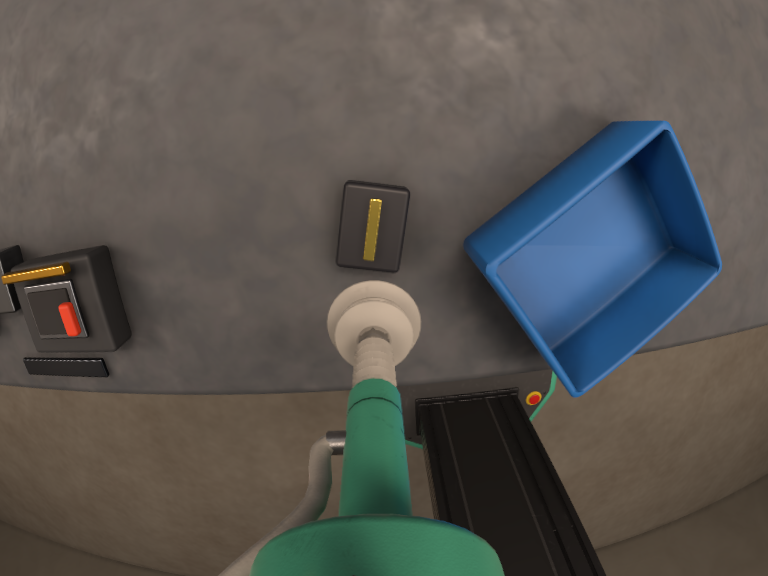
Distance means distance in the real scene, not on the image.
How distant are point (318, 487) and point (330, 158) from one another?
317 mm

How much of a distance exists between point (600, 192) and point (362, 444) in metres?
0.382

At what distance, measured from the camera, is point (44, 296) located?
0.334 metres

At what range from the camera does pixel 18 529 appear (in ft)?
5.920

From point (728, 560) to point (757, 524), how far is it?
440 mm

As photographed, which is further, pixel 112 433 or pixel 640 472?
pixel 640 472

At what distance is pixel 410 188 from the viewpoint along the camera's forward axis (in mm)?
369

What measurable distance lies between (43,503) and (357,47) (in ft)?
9.982

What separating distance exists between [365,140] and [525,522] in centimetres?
71.4

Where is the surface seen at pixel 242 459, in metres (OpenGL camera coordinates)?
(-0.572, -0.693, -1.439)

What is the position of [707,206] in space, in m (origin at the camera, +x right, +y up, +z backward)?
(0.408, 0.103, -0.379)

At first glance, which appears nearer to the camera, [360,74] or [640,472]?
[360,74]

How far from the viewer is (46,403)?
1.350 m

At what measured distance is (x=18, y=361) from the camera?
1.396 ft

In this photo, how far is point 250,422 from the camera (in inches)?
53.96

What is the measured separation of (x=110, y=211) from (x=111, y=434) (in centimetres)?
156.9

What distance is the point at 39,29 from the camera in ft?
0.901

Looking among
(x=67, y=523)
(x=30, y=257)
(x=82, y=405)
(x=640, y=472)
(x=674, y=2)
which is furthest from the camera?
(x=67, y=523)

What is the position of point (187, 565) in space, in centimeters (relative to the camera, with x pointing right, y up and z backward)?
(-117.7, -166.3, -177.6)

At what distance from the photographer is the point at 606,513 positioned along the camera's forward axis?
1699mm

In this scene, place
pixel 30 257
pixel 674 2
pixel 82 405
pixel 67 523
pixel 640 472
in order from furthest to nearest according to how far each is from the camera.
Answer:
pixel 67 523, pixel 640 472, pixel 82 405, pixel 30 257, pixel 674 2

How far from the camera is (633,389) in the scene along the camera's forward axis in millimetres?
1393

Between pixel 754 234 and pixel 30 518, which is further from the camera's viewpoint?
pixel 30 518
